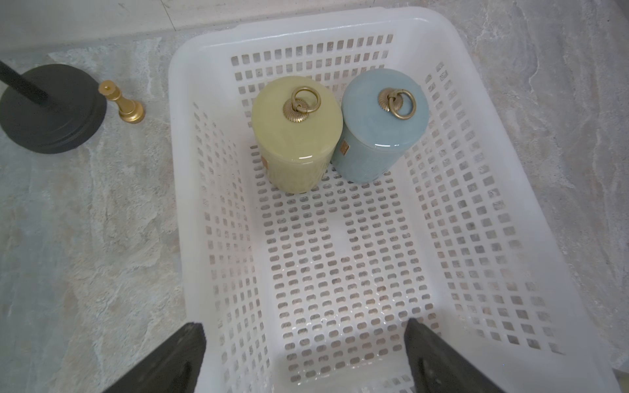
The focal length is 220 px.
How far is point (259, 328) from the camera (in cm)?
20.9
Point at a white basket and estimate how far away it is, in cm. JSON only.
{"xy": [311, 272], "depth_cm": 24.6}
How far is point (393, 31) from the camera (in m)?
0.223
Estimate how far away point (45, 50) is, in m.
0.303
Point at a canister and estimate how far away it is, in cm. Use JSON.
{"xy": [385, 104], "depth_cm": 18.7}
